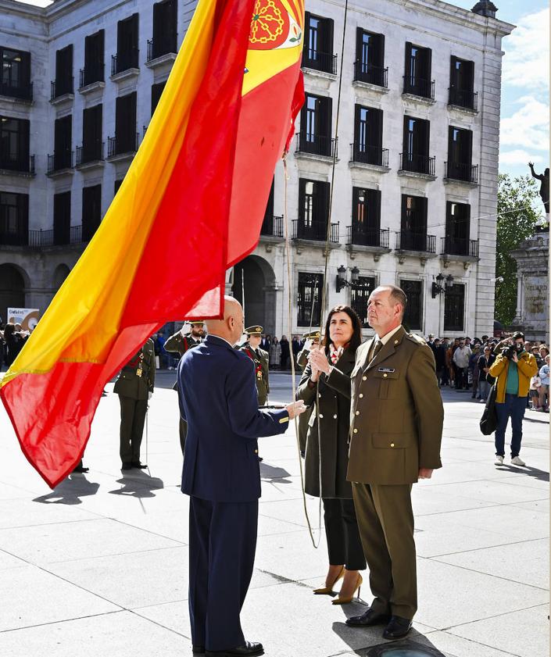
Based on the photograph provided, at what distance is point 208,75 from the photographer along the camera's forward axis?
459 cm

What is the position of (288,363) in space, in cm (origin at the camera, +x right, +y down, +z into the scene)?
(54, 142, 3538)

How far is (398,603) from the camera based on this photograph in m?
5.11

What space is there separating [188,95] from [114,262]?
96 cm

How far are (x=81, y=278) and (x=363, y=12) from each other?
35.6 metres

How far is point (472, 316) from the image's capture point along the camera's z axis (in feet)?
136

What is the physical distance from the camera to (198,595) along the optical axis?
4773mm

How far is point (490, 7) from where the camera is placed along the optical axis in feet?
139

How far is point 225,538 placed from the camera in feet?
15.3

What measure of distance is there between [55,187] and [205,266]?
1562 inches

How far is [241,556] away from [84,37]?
39.6m

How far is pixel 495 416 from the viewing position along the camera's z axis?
40.4 feet

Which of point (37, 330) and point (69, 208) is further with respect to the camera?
point (69, 208)

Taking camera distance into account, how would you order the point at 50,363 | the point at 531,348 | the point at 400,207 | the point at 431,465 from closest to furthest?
the point at 50,363, the point at 431,465, the point at 531,348, the point at 400,207

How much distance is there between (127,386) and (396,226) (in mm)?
28796

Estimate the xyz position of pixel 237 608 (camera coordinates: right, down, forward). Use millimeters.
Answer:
(-203, 1481, 4648)

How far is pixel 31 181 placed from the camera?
1651 inches

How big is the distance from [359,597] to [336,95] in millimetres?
32520

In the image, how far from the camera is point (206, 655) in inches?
182

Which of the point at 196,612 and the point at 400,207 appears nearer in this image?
the point at 196,612

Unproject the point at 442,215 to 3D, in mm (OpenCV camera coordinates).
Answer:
(7647, -5182, 40156)

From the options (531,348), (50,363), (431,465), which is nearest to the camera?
(50,363)

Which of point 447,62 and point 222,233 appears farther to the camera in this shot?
point 447,62
